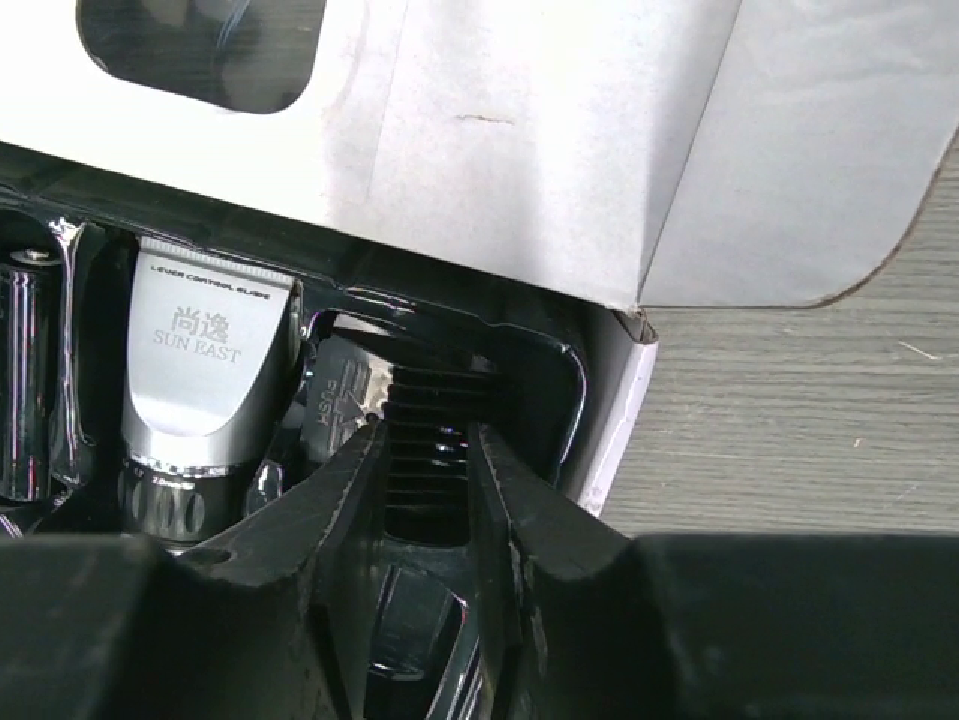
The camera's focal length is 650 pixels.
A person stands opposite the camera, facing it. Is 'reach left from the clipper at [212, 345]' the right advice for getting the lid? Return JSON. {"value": "yes"}
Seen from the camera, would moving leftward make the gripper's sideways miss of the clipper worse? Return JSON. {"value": "no"}
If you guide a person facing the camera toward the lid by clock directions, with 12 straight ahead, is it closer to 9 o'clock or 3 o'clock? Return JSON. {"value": "9 o'clock"}
